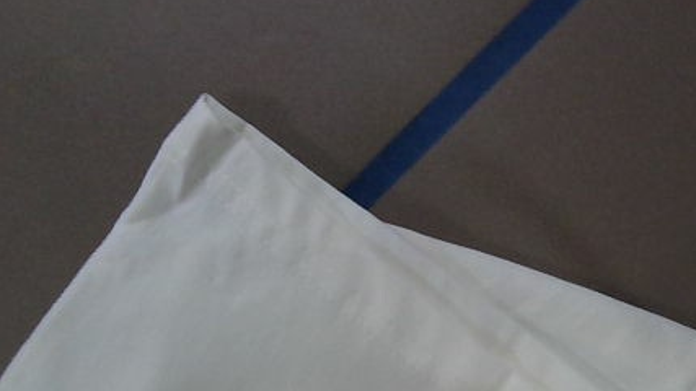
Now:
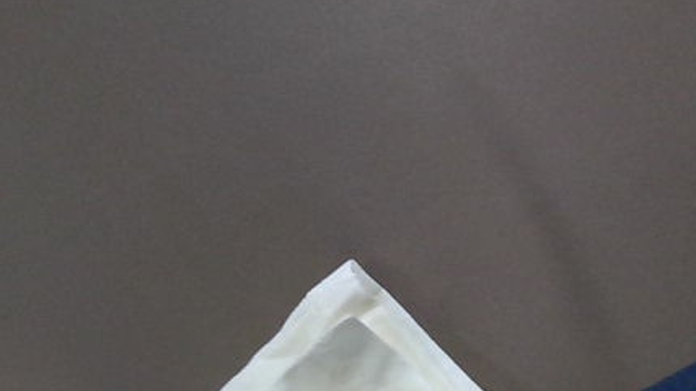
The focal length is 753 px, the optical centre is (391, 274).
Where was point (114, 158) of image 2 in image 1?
out of view
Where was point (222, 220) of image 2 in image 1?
out of view
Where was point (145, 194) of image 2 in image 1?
out of view
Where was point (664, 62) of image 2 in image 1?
out of view
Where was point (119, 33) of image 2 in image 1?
out of view
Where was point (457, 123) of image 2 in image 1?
out of view
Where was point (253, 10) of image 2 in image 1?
out of view
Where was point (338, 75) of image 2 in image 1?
out of view
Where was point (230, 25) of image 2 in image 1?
out of view
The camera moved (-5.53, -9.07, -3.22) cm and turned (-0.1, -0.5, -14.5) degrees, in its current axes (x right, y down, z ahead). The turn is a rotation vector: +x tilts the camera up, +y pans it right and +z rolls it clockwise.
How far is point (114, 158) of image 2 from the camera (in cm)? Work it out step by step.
In image 1: out of view, so can't triangulate
Depth by eye ~ 27.3 cm
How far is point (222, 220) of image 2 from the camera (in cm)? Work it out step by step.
In image 1: out of view, so can't triangulate
Depth by eye ~ 26.9 cm
